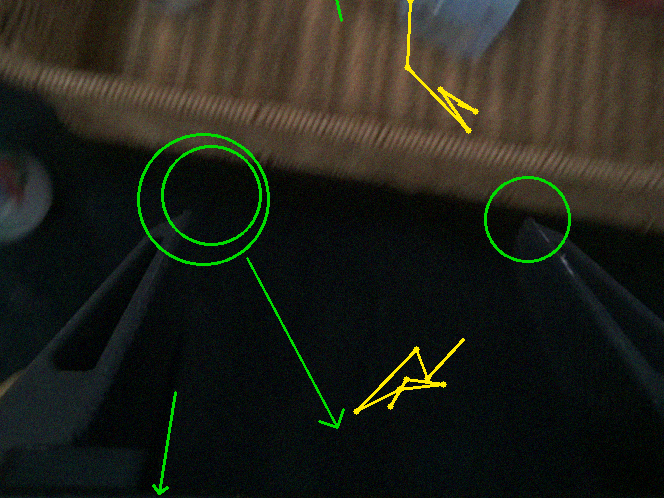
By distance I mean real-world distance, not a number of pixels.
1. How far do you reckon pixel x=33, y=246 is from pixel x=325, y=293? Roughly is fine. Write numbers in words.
One hundred seventy-one millimetres.
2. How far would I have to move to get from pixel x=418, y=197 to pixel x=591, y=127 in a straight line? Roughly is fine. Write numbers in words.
One hundred eleven millimetres.
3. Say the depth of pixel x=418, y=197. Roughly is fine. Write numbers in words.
Two hundred sixty-five millimetres.
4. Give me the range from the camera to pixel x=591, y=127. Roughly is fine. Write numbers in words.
Two hundred sixty-eight millimetres.
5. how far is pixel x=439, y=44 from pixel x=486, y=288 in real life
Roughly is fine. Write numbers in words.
One hundred forty-six millimetres.
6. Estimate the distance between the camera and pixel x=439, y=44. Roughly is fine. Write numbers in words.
Two hundred sixty-nine millimetres.
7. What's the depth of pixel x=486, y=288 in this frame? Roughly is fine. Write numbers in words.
Two hundred fifty-eight millimetres.
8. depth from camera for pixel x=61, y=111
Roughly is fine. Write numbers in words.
Two hundred forty-seven millimetres.
